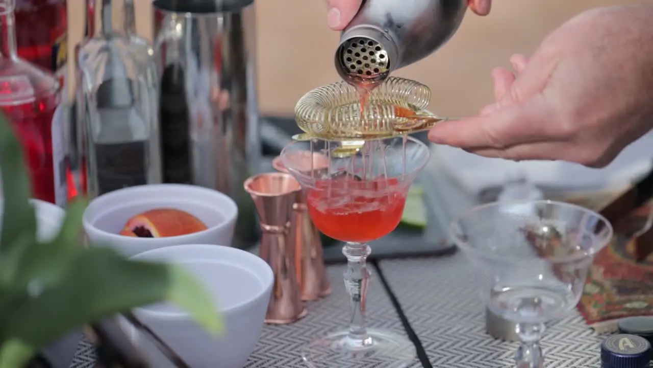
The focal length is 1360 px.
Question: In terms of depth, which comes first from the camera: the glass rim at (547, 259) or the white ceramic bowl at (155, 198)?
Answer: glass rim

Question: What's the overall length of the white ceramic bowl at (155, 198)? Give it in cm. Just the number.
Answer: 10.0

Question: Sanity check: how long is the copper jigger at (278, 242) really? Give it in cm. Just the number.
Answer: 9.7

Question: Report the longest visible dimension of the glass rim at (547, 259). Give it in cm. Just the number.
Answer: 9.5

